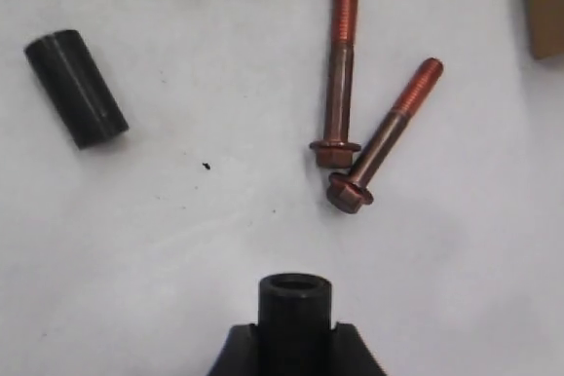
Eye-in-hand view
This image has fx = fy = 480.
Query: I'm curious how wide the loose sleeve at pixel [74, 87] is. In m, please.
Result: 0.02
Query: At what distance from the camera does the loose sleeve at pixel [74, 87] appear? In m, please.
Result: 0.14
Query: Taking depth into account, what's the distance between the loose sleeve at pixel [74, 87] and the black held sleeve at pixel [294, 340]? In m, please.
Result: 0.10
Query: please estimate depth for the black held sleeve at pixel [294, 340]
In m, please.
Result: 0.10
